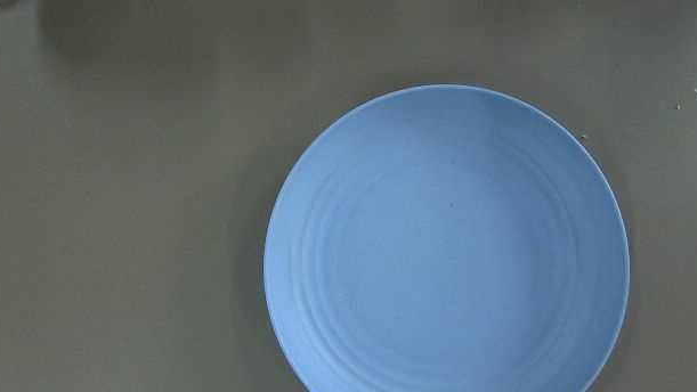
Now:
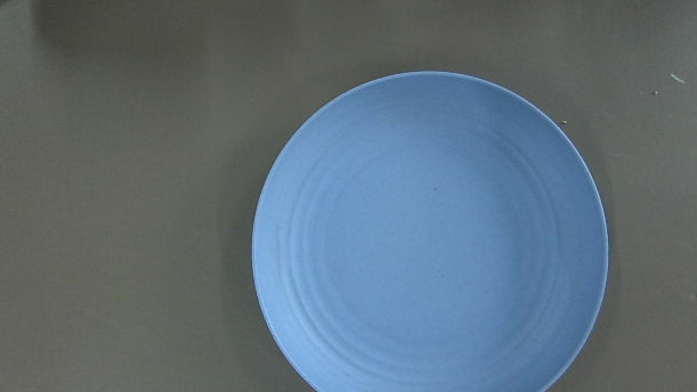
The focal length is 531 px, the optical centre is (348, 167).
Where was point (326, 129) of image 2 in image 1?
[341, 142]
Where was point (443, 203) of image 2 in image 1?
[459, 218]
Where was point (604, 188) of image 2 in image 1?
[623, 204]
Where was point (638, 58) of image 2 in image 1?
[660, 71]
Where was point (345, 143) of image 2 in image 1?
[359, 156]
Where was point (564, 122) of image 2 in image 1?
[583, 136]
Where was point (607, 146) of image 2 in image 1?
[627, 161]
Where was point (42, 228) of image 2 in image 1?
[48, 240]
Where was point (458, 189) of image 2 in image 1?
[474, 204]
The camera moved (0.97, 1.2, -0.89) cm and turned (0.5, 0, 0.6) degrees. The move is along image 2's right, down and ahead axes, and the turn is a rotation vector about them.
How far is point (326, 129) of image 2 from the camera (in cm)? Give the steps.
In image 1: (341, 142)
Lens distortion: small
Corrected for the turn = (341, 142) rotated by (-0.5, 0, -0.6) degrees = (341, 147)
Disparity in y = 147 - 129 = 18 px
Pixels from centre = 147 - 167 = -20 px
Depth = (focal length * move down - pixels from centre * move ahead) / disparity = (531 * 1.2 - (-20) * (-0.89)) / 18 = (637.2 - 17.8) / 18 = 619.4 / 18 = 34.4 cm
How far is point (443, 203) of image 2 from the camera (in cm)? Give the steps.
In image 1: (459, 218)
Lens distortion: small
Corrected for the turn = (459, 218) rotated by (-0.5, 0, -0.6) degrees = (460, 222)
Disparity in y = 222 - 203 = 19 px
Pixels from centre = 222 - 167 = 55 px
Depth = (focal length * move down - pixels from centre * move ahead) / disparity = (531 * 1.2 - 55 * (-0.89)) / 19 = (637.2 - (-48.95)) / 19 = 686.15 / 19 = 36.1 cm
